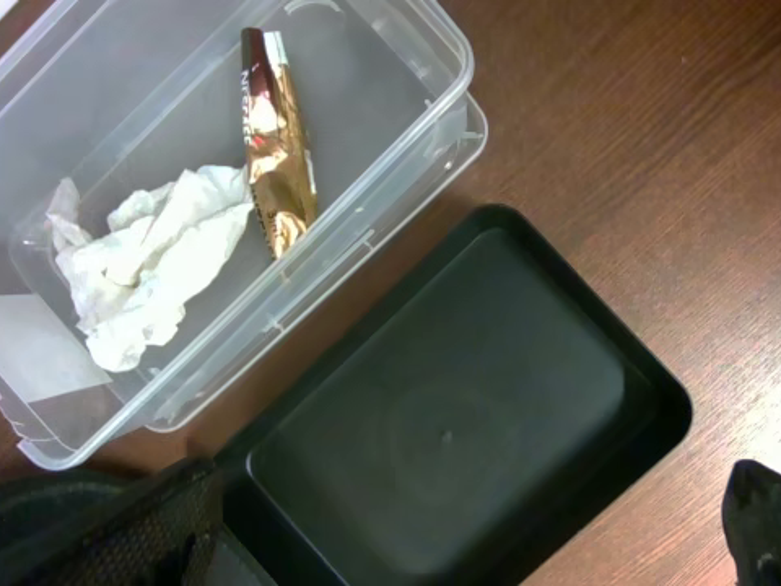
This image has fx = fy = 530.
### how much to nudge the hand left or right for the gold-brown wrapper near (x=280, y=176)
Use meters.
Laterally, the gold-brown wrapper near (x=280, y=176) lies away from the gripper tips by 0.12 m to the left.

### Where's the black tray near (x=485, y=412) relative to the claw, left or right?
For alignment with the black tray near (x=485, y=412), the direction of travel is right.

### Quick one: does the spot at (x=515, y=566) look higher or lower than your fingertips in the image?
In the image, the spot at (x=515, y=566) appears lower than the fingertips.

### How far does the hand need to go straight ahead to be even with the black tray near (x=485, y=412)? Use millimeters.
Along where the gripper points, the separation between its tips and the black tray near (x=485, y=412) is 222 mm.

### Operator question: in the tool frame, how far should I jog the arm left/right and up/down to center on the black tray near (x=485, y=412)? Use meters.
In the gripper's own frame, pointing the fingers straight at the black tray near (x=485, y=412) calls for a shift of 0.01 m to the right and 0.15 m down.

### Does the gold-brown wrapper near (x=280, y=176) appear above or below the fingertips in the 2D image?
In the 2D image, the gold-brown wrapper near (x=280, y=176) is above the fingertips.

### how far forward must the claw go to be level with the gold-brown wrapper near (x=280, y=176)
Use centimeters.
Ignoring sideways offset, the gold-brown wrapper near (x=280, y=176) is ahead of the fingertips along the gripper's pointing direction by 26 cm.

